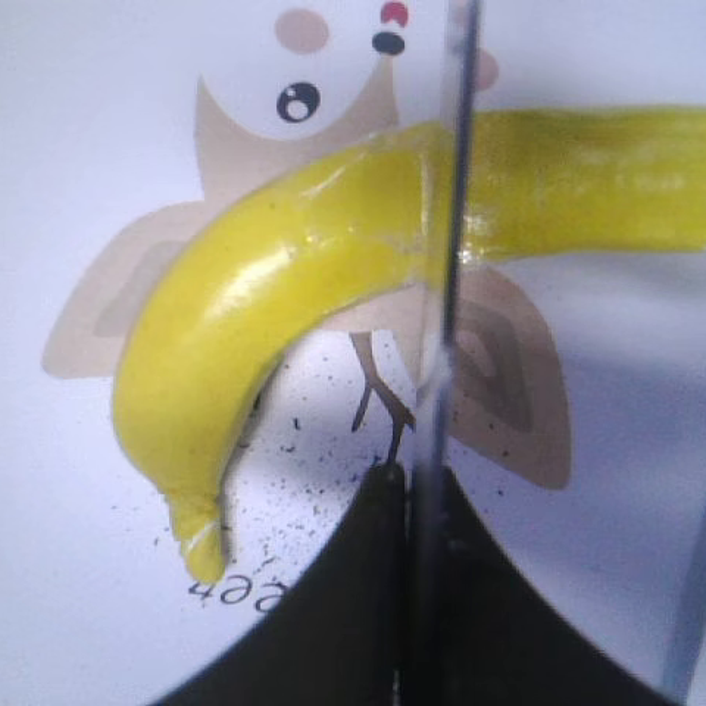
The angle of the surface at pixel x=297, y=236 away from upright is 84°.
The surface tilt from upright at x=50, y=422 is 85°.
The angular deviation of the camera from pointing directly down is 7°.
